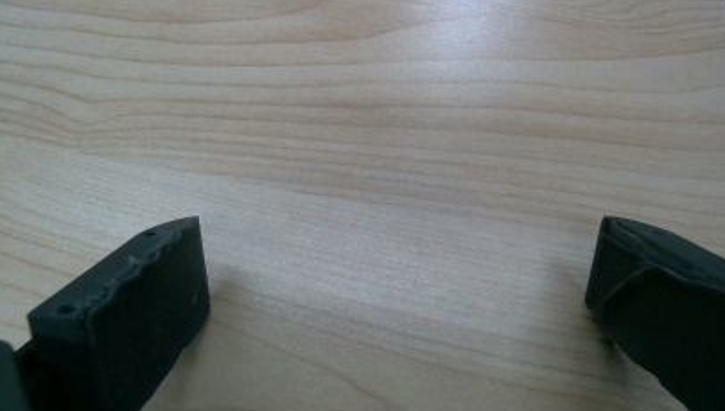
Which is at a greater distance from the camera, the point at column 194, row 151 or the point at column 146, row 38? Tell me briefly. The point at column 146, row 38.
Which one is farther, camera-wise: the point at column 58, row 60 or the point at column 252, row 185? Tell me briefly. The point at column 58, row 60 is further.
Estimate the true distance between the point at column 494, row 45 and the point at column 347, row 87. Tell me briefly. That's roughly 5.4 cm.
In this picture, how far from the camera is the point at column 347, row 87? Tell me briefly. Roughly 13.1 cm from the viewpoint.
